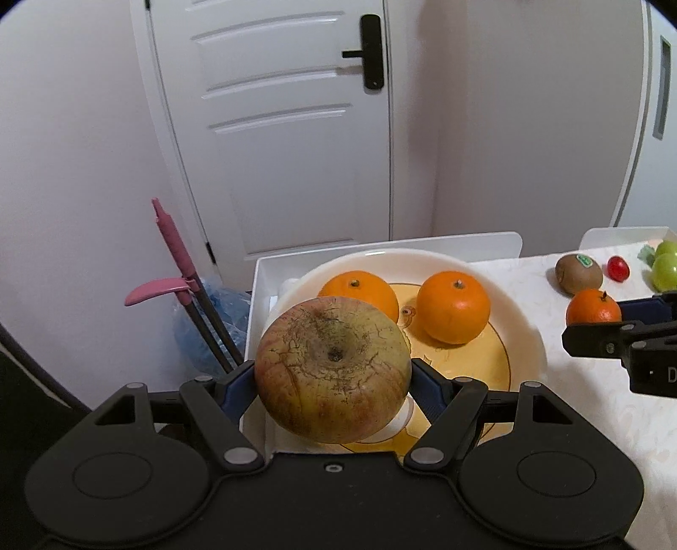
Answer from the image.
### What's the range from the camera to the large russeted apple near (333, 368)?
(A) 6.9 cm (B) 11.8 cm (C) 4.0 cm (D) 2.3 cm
(B)

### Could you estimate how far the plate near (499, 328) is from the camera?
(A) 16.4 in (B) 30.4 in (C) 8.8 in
(C)

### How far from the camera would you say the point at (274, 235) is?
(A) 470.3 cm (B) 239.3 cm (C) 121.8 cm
(C)

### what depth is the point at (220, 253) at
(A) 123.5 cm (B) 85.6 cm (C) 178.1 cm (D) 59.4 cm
(A)

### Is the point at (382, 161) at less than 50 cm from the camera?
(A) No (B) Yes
(A)

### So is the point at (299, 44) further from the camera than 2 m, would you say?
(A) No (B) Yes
(A)

